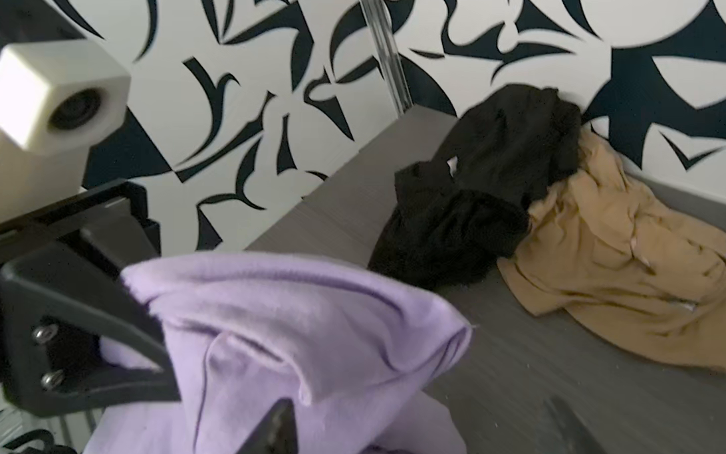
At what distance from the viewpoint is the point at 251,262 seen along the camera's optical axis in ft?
0.62

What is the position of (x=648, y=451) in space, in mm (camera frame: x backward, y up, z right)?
(-415, -196, 270)

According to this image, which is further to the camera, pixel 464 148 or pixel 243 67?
pixel 243 67

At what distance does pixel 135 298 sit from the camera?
19.0 cm

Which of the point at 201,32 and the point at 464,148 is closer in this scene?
the point at 464,148

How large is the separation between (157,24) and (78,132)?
24.16 inches

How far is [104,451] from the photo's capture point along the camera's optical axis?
21.5 cm

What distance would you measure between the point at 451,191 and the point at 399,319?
43.7cm

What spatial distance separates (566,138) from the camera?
24.22 inches

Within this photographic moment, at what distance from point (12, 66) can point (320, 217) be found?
671 millimetres

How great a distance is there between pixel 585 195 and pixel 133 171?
691 millimetres

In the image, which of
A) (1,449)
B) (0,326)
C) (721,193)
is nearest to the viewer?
(0,326)

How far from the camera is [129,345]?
18.5 cm

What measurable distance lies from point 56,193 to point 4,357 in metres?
0.06

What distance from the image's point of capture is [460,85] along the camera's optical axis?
0.85 metres

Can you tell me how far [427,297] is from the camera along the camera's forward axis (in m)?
0.18

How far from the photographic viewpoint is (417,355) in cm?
18.4

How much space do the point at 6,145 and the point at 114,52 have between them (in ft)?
1.97

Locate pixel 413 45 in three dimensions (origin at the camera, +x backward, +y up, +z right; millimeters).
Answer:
(-884, 354, 107)

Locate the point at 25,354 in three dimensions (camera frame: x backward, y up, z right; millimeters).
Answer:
(-194, -43, -124)

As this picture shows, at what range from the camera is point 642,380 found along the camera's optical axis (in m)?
0.45

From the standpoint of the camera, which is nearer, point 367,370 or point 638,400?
point 367,370

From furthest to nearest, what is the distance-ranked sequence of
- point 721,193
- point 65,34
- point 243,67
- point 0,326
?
point 243,67, point 721,193, point 0,326, point 65,34
